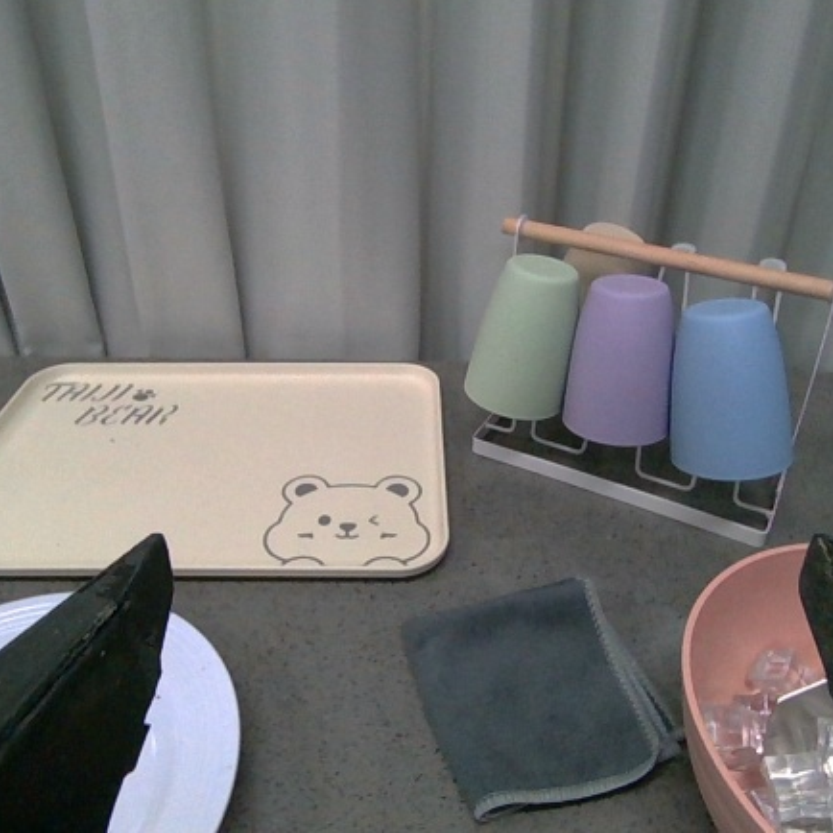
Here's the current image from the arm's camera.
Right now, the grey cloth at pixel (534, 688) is 14.2 in from the gripper tips.
